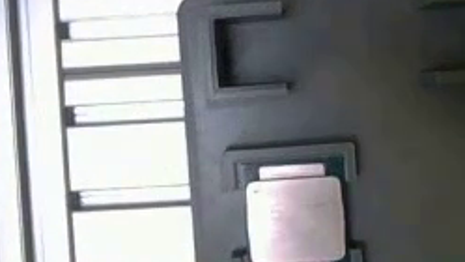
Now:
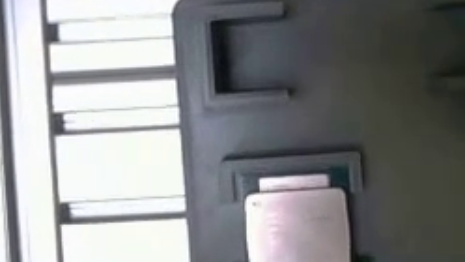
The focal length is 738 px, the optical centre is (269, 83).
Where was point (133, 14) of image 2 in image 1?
[141, 12]
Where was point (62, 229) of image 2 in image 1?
[73, 217]
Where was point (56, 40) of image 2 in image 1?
[68, 37]
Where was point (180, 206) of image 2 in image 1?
[185, 194]
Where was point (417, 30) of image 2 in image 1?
[408, 28]
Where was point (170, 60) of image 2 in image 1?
[176, 57]
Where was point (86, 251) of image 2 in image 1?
[96, 238]
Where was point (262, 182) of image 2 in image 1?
[262, 171]
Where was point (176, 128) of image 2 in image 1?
[181, 120]
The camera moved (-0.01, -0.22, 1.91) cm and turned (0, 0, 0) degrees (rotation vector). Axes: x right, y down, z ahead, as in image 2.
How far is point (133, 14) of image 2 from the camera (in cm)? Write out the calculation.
Same point in image 1: (141, 12)
Lens distortion: small
With the camera's turn undone = (141, 12) rotated by (0, 0, 0) degrees = (141, 12)
Parallax in x = 141 - 133 = 8 px, too small to triangulate
Depth ~ 32.0 cm
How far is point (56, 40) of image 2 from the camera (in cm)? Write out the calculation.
Same point in image 1: (68, 37)
Lens distortion: small
With the camera's turn undone = (68, 37) rotated by (0, 0, 0) degrees = (68, 37)
Parallax in x = 68 - 56 = 12 px
Pixels from centre = 68 - 269 = -201 px
Depth = (focal length * move right - pixels from centre * move ahead) / parallax = (738 * (-0.01) - (-201) * 1.91) / 12 = (-7.38 - (-383.91)) / 12 = 376.53 / 12 = 31.4 cm
